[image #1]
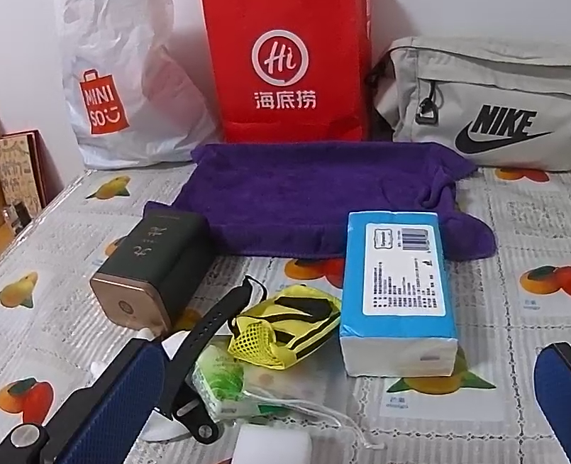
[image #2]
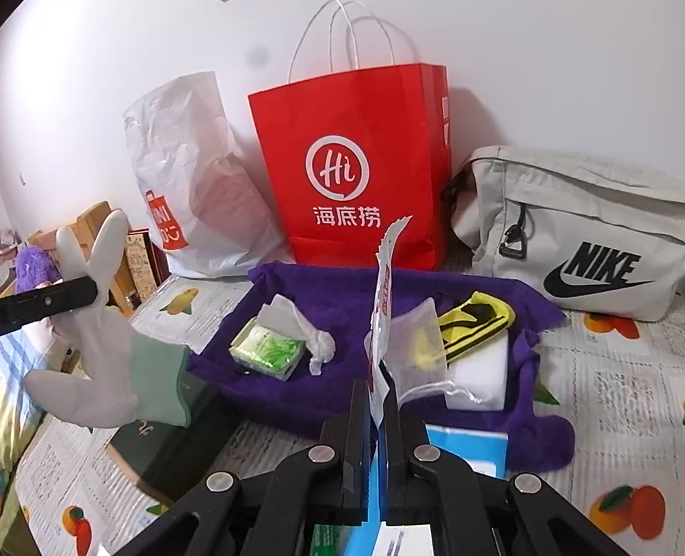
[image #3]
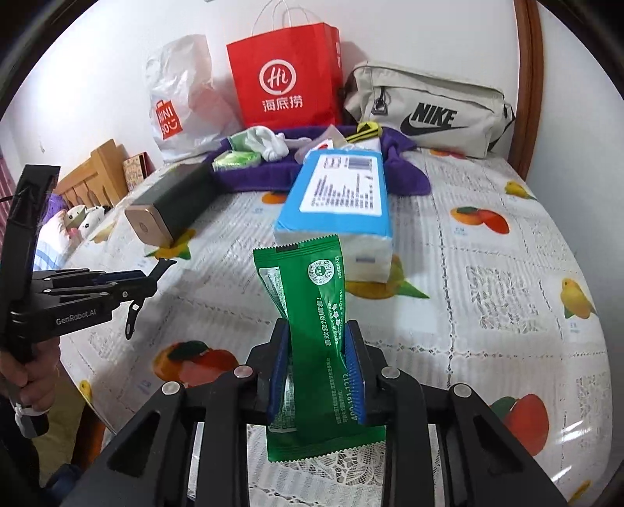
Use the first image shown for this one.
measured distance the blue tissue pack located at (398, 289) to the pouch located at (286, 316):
3.8 in
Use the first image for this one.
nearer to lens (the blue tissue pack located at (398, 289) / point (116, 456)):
point (116, 456)
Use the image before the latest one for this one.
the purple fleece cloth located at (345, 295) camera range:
16.3 in
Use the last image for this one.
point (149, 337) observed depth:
7.1 in
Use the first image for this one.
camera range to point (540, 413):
11.0 in
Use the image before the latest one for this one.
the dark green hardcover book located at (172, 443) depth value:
8.6 in
